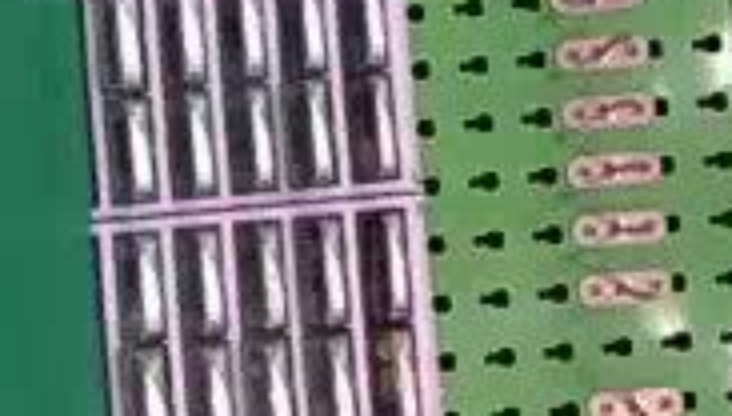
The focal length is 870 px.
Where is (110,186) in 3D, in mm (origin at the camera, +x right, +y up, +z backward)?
(-175, 16, -610)

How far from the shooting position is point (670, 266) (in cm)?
71.5

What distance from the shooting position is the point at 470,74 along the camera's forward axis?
73.1 centimetres

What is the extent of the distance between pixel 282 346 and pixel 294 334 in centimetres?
1.1

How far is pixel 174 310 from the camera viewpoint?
60.1 centimetres

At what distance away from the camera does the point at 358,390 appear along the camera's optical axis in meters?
0.589

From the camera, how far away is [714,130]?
2.327ft

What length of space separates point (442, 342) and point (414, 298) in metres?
0.164

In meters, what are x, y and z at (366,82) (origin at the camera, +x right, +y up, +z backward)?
(0.001, 0.086, -0.589)

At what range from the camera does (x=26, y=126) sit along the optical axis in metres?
0.536

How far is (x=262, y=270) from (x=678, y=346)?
0.369 m

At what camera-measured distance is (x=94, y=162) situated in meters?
0.614

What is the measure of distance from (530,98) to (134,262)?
0.347m

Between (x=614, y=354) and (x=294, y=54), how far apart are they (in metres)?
0.366

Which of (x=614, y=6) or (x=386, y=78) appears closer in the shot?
(x=386, y=78)

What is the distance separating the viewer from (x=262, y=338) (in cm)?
59.4

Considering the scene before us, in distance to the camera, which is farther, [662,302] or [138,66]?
[662,302]

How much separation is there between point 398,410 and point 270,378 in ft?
0.290

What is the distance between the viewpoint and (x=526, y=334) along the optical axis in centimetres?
72.8

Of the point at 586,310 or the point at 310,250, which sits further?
the point at 586,310

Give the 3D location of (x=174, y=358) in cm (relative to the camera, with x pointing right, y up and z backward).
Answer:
(-12.9, -10.1, -60.1)
